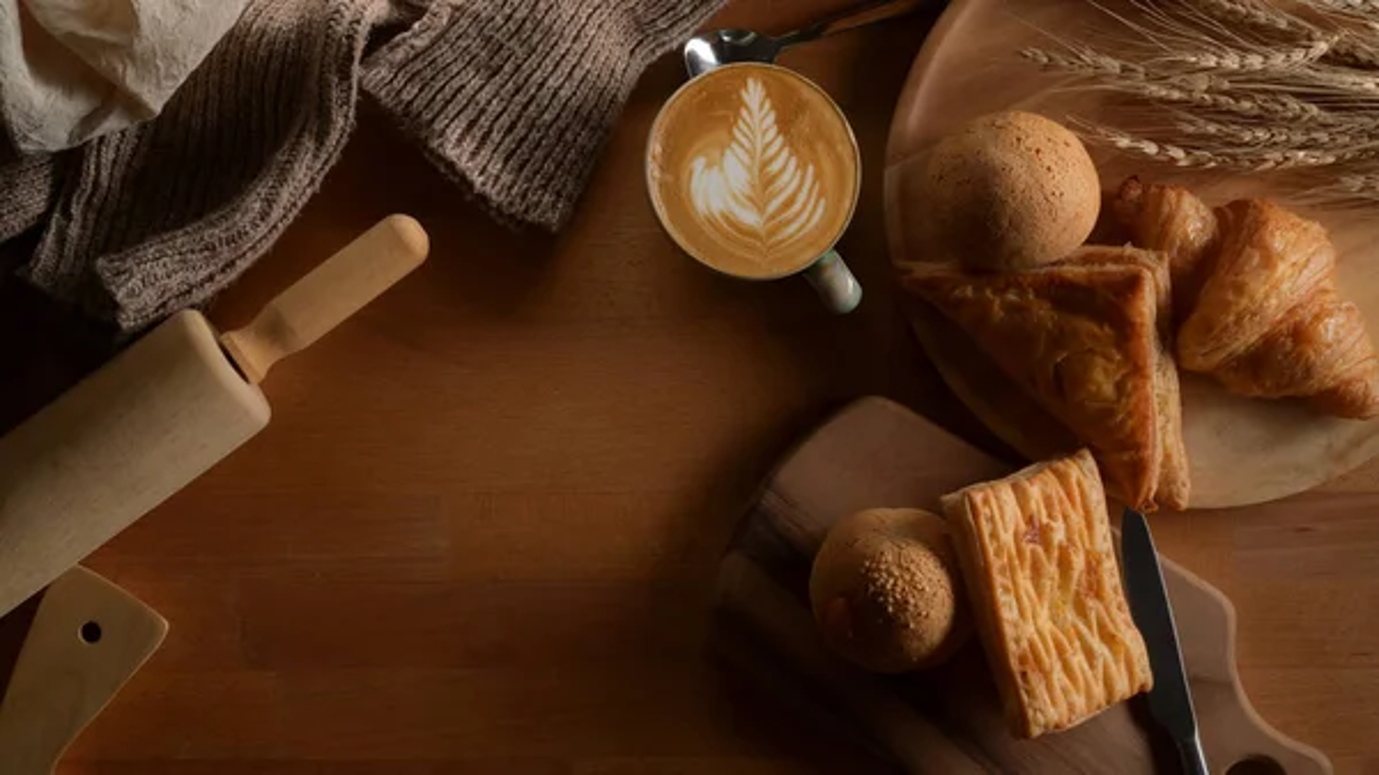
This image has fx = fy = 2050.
the baked goods on board near x=1049, y=594 max extent = 108mm
the bread roll near x=1003, y=194 aperture needed = 85mm
true distance the cup of latte near x=757, y=178 to the bread roll near x=1003, y=194 = 109mm
